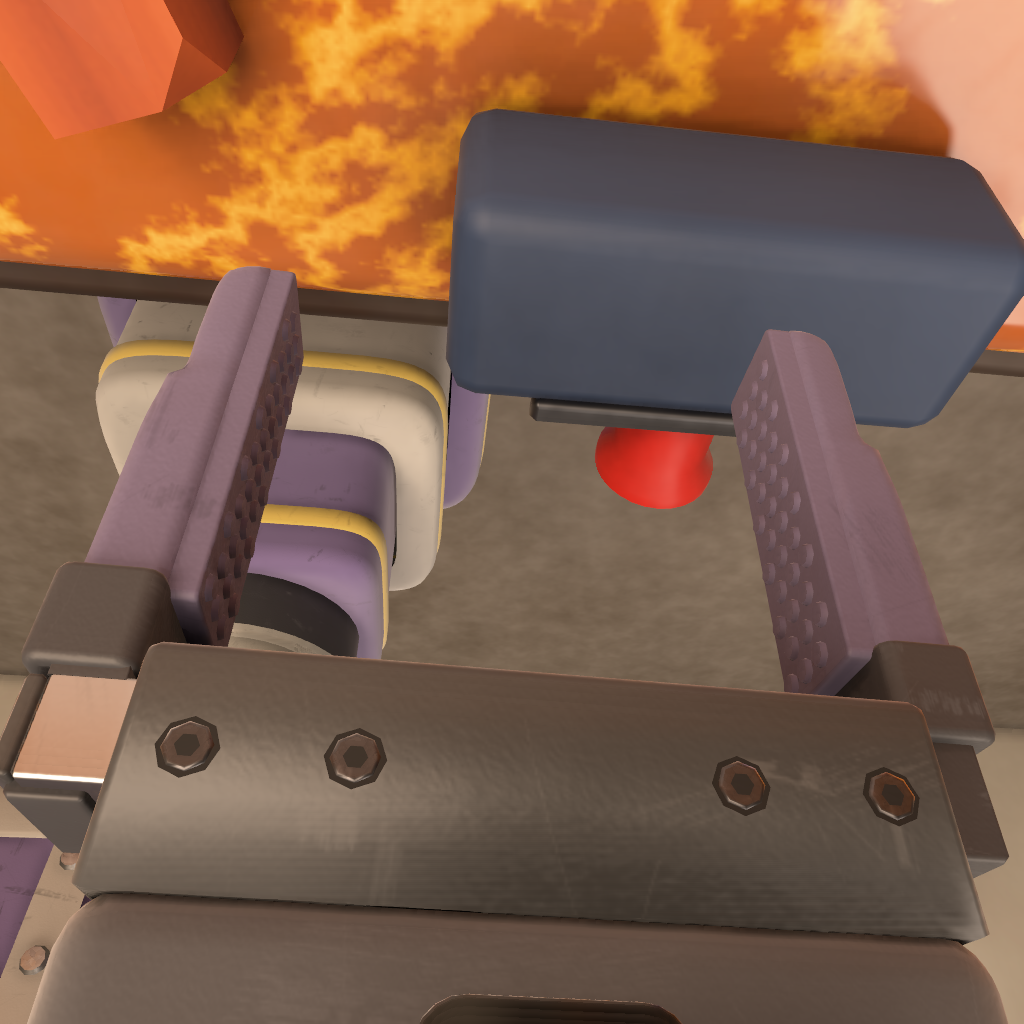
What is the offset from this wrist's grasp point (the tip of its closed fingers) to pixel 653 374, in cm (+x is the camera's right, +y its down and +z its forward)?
(3.2, -0.7, 7.3)

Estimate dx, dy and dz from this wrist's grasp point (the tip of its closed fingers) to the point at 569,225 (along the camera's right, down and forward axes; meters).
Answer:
(0.009, -0.033, 0.044)

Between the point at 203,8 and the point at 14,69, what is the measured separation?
4.0 centimetres

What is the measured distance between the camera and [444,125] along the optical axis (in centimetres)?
20.7

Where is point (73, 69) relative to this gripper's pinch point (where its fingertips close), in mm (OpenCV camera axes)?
(-91, -63, 40)

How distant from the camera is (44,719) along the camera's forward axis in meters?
0.073

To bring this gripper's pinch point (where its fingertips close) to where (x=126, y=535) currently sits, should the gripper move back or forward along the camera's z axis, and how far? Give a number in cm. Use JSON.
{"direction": "back", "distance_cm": 4.1}

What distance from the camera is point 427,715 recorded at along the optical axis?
0.068 meters

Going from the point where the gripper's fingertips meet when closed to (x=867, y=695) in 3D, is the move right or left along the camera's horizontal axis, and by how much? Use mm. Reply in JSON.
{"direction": "right", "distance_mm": 36}

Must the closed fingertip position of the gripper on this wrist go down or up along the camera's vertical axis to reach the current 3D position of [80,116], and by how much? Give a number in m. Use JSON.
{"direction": "up", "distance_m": 0.057}

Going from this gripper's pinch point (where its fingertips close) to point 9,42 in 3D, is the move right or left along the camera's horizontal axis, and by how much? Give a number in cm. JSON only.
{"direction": "left", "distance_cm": 10.2}

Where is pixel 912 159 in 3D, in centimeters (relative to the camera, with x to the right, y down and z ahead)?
(9.6, -8.5, 19.9)

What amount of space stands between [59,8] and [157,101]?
0.86 inches

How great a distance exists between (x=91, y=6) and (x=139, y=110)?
0.020 m

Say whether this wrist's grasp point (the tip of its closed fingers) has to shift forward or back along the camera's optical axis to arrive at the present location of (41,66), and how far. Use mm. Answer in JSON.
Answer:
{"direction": "forward", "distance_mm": 40}

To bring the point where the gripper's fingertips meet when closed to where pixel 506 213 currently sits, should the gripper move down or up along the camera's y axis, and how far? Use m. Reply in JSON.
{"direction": "up", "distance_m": 0.035}

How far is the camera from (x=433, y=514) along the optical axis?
1.773 ft

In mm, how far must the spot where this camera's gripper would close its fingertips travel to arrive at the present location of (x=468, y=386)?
81

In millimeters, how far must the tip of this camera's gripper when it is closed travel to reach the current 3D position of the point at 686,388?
87

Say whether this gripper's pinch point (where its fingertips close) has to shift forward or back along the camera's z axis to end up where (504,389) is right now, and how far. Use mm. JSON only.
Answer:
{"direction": "forward", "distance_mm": 79}
